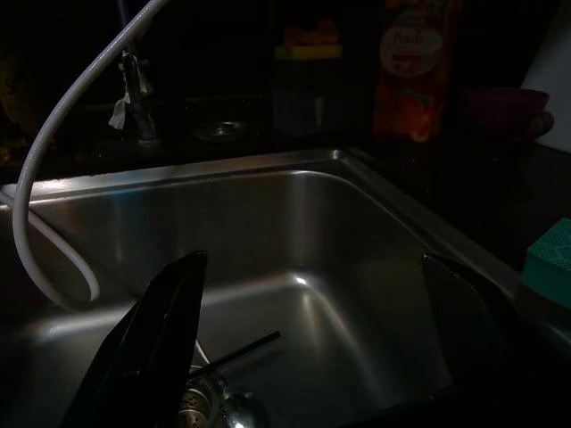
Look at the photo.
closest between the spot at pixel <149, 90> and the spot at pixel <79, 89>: spot at pixel <79, 89>
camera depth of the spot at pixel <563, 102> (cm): 43.7
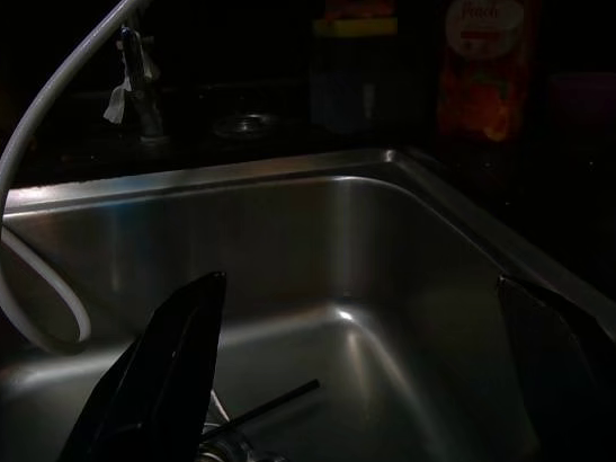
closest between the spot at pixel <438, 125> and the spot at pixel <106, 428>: spot at pixel <106, 428>
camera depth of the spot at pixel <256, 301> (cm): 52.0
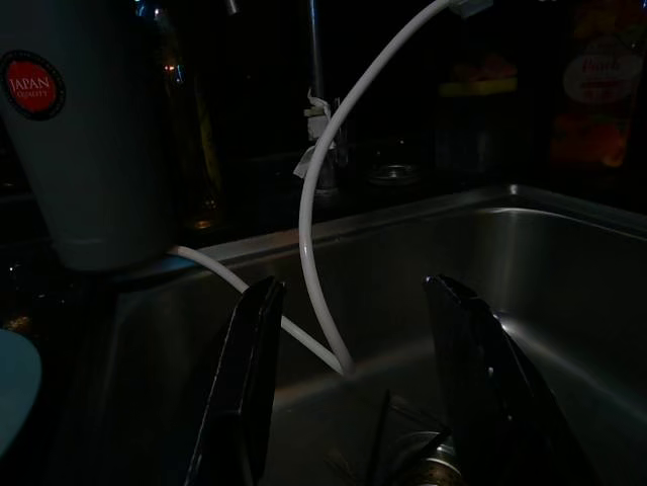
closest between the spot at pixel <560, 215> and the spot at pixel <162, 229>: spot at pixel <162, 229>
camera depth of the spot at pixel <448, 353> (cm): 9.3
